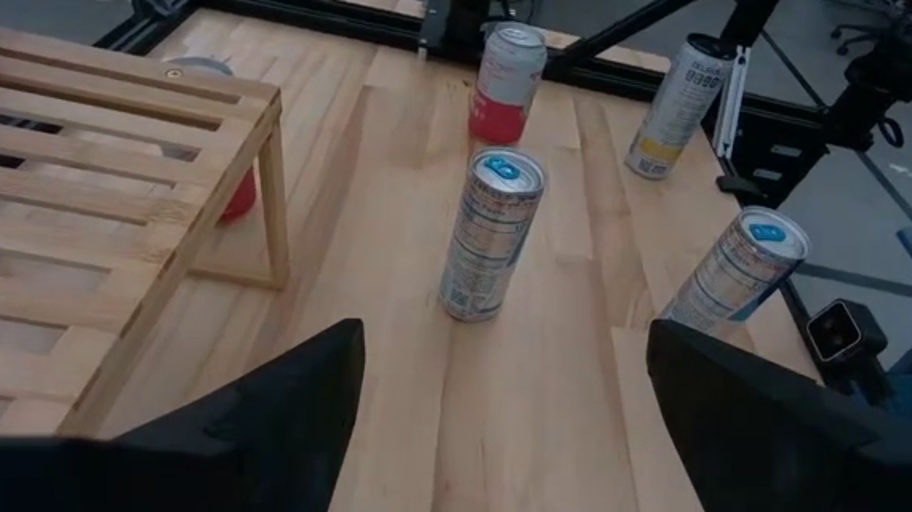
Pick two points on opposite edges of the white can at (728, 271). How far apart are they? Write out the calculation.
True size ≈ 4.9 cm
Opposite edges: (708, 253), (762, 301)
Size in the image = √((762 − 708)² + (301 − 253)²) = 72 px
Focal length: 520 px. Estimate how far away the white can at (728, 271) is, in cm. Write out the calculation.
Distance = focal length × true size / size in the image = 520 × 4.9 / 72 = 35.4 cm
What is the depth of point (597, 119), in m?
0.710
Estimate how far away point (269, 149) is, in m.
0.312
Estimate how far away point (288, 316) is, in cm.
39.4
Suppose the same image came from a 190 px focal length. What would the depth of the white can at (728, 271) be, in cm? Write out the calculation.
Distance = focal length × true size / size in the image = 190 × 4.9 / 72 = 12.9 cm
